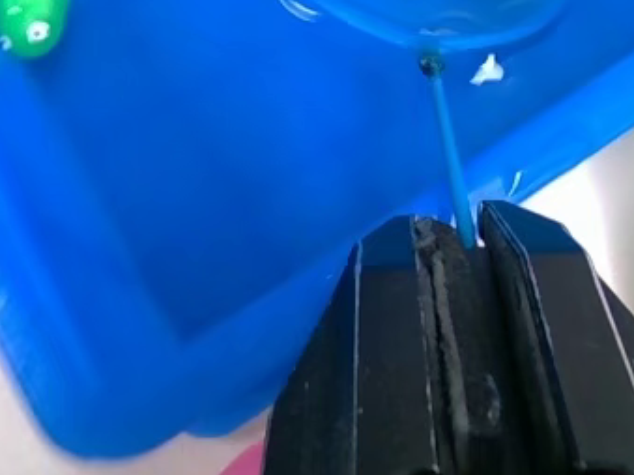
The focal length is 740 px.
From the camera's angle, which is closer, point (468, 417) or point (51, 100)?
point (468, 417)

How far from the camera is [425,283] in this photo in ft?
0.239

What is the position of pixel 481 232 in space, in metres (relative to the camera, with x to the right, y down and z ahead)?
(0.020, -0.001, 0.086)

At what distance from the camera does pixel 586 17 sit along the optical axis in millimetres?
193

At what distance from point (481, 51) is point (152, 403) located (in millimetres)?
127

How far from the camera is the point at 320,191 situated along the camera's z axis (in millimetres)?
182

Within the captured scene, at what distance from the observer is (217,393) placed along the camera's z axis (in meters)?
0.109

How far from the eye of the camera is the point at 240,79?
19.0 centimetres

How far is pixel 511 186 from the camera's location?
0.382 feet

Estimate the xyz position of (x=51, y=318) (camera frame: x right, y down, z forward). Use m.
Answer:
(-0.037, 0.011, 0.110)

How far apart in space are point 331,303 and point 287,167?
0.115 meters

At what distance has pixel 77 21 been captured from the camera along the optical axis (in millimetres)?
192

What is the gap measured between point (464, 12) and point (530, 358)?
0.147 metres

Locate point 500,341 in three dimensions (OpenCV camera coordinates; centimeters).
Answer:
(1.7, 1.0, 6.8)

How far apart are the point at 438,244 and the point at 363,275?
0.012 meters

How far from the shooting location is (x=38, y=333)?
11.0 cm

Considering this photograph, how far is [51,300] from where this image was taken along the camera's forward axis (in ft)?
0.366

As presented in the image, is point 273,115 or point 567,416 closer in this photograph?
point 567,416

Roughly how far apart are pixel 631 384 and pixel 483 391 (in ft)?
0.041

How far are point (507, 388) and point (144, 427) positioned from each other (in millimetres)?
60
